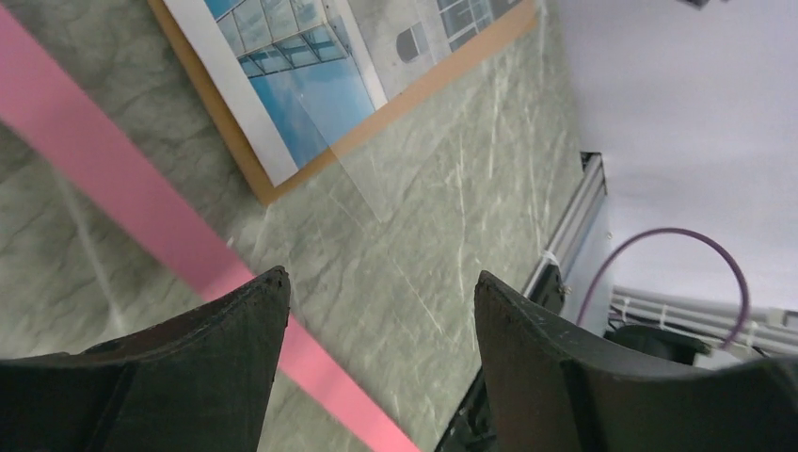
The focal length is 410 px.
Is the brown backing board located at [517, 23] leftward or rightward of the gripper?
right
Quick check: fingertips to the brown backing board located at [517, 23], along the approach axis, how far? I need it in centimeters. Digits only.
26.8
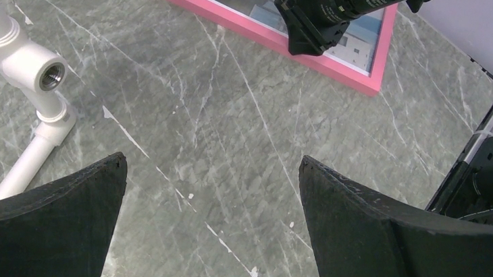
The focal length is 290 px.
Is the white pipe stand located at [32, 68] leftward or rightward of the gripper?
left
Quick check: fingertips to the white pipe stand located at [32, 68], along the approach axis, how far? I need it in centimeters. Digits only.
9.9
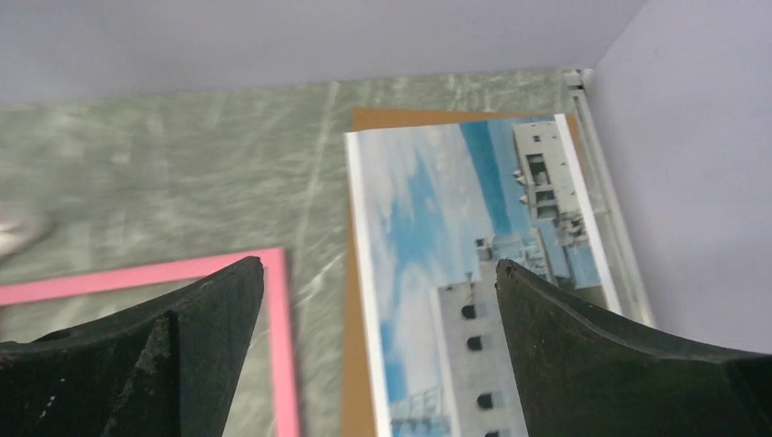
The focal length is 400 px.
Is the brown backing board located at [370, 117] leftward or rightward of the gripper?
left
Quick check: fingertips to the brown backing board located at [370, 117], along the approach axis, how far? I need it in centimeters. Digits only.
35.8
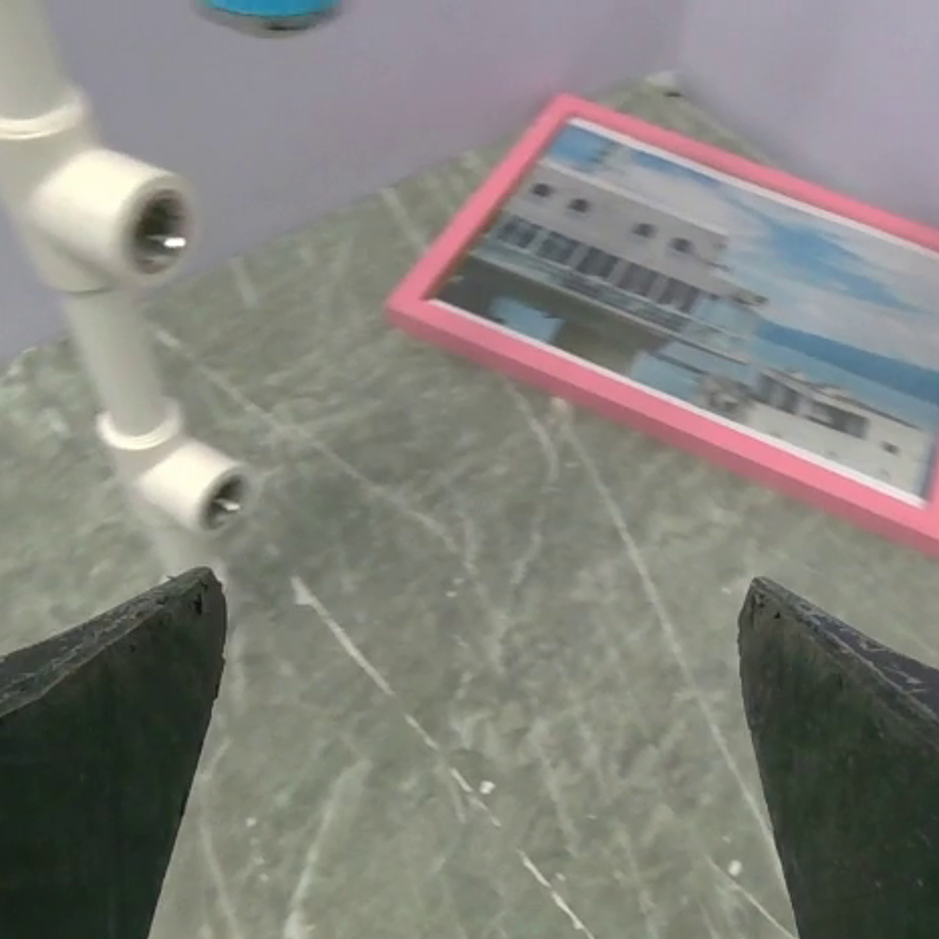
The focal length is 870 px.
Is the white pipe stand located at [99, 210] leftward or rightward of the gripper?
left
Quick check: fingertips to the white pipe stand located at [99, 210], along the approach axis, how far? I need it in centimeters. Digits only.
15.0
